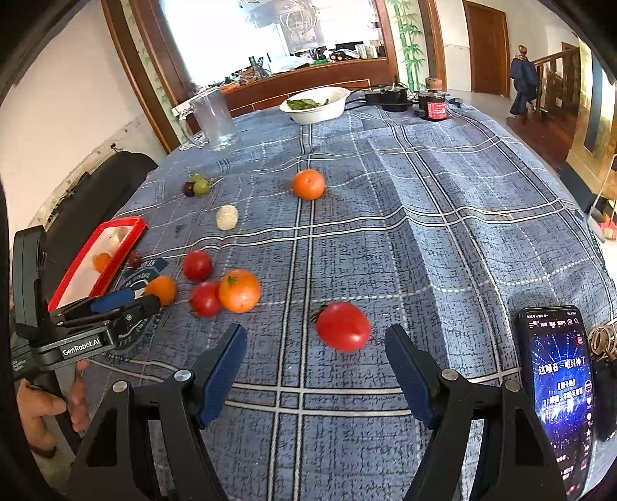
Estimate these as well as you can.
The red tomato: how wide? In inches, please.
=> 1.4
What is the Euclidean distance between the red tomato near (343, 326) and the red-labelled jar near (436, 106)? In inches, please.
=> 17.7
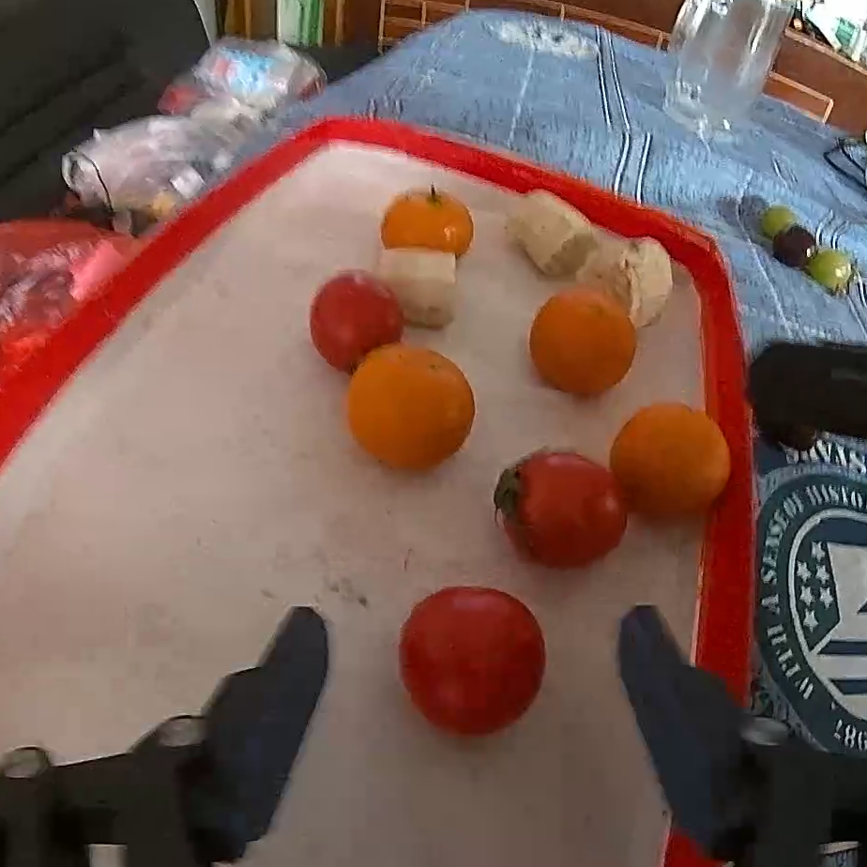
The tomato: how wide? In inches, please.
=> 1.2
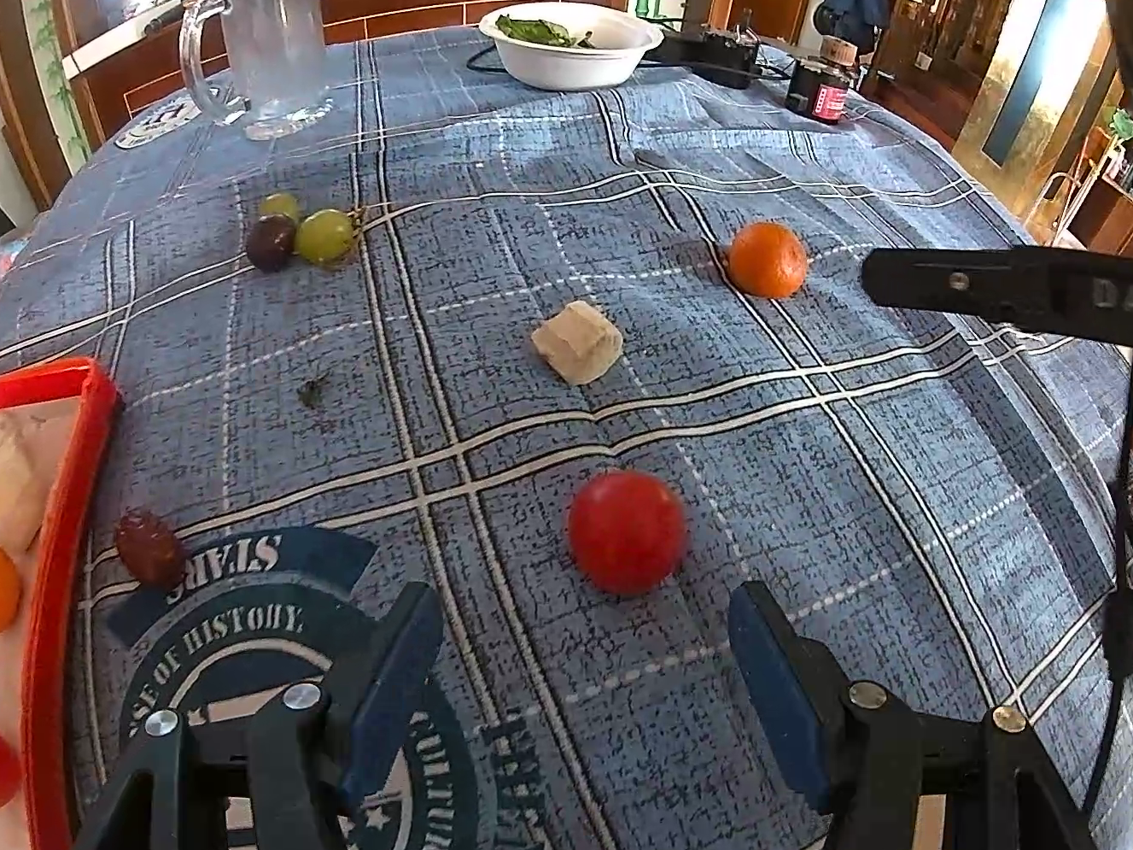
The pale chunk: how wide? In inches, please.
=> 1.0
